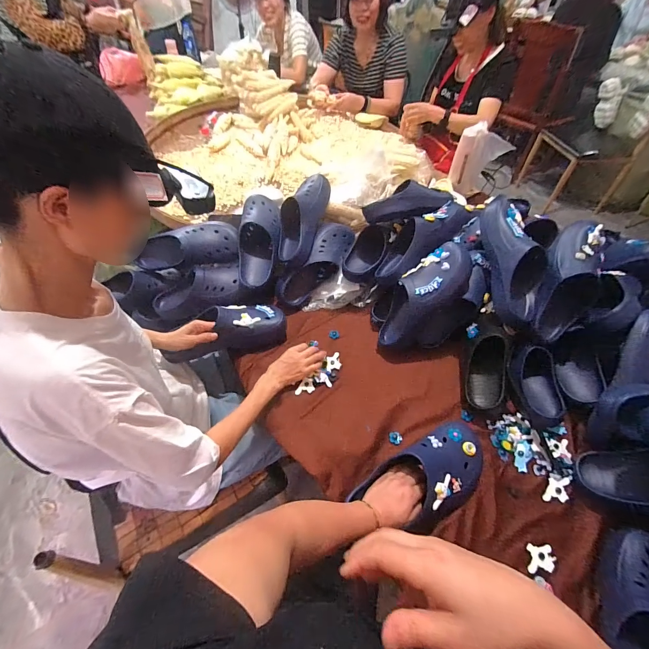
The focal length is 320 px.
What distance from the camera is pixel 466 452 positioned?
614 millimetres

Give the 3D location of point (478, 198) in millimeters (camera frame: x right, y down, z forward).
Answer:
(607, -496, 1270)

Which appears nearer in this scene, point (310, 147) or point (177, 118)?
point (310, 147)

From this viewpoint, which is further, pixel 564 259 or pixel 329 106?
pixel 329 106

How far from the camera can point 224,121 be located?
1533mm

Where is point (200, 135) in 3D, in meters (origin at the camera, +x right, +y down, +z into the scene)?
(-0.584, -0.889, 1.517)

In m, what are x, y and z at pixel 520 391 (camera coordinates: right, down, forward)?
(0.437, 0.148, 0.719)

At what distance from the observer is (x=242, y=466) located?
2.555 ft

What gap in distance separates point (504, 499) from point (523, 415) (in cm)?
18.4

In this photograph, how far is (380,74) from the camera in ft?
5.509

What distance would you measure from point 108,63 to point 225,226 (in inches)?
78.01

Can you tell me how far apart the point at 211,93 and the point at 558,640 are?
2200 mm

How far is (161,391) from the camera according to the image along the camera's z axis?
2.067 feet

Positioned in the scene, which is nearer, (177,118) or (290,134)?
(290,134)

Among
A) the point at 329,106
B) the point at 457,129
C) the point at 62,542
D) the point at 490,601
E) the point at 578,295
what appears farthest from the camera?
the point at 329,106

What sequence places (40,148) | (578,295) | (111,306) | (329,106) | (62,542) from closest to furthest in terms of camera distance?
(40,148)
(111,306)
(578,295)
(62,542)
(329,106)

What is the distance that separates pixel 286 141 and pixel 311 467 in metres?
1.298

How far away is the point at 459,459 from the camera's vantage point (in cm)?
60.5

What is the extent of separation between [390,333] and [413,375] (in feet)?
0.385

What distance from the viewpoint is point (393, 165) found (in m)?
1.001

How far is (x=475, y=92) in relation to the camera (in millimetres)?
1383

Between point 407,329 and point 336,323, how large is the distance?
0.209 m

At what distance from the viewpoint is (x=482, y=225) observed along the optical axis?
2.545 feet
